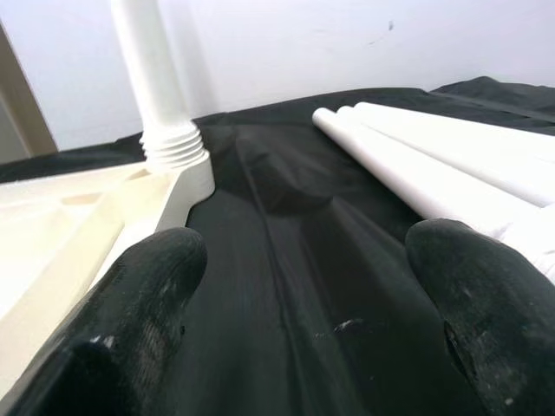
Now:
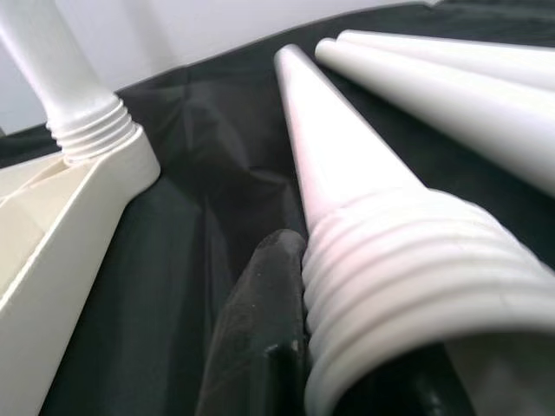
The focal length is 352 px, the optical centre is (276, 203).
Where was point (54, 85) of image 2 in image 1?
[159, 111]
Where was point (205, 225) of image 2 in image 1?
[265, 223]
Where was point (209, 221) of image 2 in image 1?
[268, 221]
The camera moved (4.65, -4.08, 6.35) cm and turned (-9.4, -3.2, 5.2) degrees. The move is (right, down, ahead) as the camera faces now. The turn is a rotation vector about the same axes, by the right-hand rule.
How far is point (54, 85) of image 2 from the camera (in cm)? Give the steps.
Match in image 1: (159, 111)
Lens distortion: small
Corrected for the turn = (159, 111) rotated by (9.4, 3.2, -5.2) degrees = (164, 59)
Disparity in x = 164 - 54 = 110 px
Pixels from centre = 164 - 276 = -112 px
Depth = (focal length * move right - pixels from centre * move ahead) / disparity = (352 * 4.65 - (-112) * 6.35) / 110 = (1636.8 - (-711.2)) / 110 = 2348 / 110 = 21.3 cm
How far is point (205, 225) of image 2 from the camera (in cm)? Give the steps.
Match in image 1: (265, 223)
Lens distortion: small
Corrected for the turn = (265, 223) rotated by (9.4, 3.2, -5.2) degrees = (284, 165)
Disparity in x = 284 - 205 = 79 px
Pixels from centre = 284 - 276 = 8 px
Depth = (focal length * move right - pixels from centre * move ahead) / disparity = (352 * 4.65 - 8 * 6.35) / 79 = (1636.8 - 50.8) / 79 = 1586 / 79 = 20.1 cm
